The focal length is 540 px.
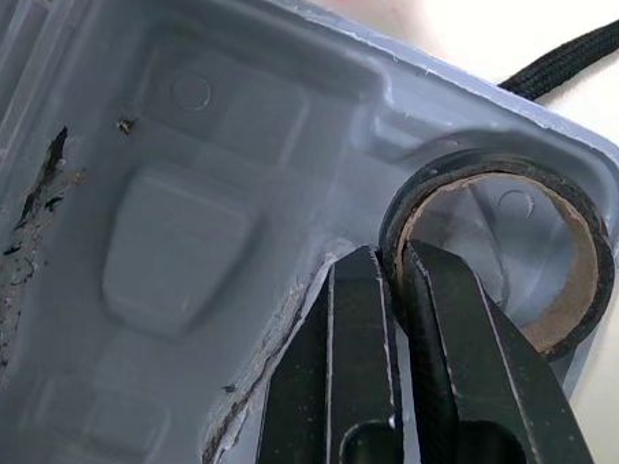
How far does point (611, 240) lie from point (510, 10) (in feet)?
0.187

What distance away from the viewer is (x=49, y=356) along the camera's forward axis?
11.1cm

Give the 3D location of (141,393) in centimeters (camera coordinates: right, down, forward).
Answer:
(-3.5, 3.3, 11.2)

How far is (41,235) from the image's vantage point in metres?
0.108

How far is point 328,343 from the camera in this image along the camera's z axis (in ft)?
0.221

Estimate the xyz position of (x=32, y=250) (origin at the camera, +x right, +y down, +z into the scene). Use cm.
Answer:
(-5.4, 0.4, 10.7)

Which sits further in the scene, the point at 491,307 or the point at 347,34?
the point at 347,34

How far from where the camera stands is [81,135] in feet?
0.349

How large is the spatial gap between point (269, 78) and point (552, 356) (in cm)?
7.6

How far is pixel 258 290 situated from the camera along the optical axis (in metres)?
0.111

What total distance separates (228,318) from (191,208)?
24 millimetres

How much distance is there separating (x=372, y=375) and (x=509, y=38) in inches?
3.56

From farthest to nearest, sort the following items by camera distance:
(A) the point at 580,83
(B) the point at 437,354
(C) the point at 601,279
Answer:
1. (A) the point at 580,83
2. (C) the point at 601,279
3. (B) the point at 437,354

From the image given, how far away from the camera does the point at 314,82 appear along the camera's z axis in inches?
4.21

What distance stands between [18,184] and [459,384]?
0.082 m

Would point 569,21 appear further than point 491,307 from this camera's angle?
Yes

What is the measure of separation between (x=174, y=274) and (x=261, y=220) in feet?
0.068

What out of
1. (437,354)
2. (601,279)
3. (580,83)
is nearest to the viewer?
(437,354)

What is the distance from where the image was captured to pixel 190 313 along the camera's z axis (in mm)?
111

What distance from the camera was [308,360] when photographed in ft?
0.219

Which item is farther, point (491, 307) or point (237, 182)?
point (237, 182)

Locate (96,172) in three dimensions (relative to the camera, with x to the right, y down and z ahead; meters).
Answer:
(-0.043, -0.012, 0.110)

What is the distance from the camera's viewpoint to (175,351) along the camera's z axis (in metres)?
0.111
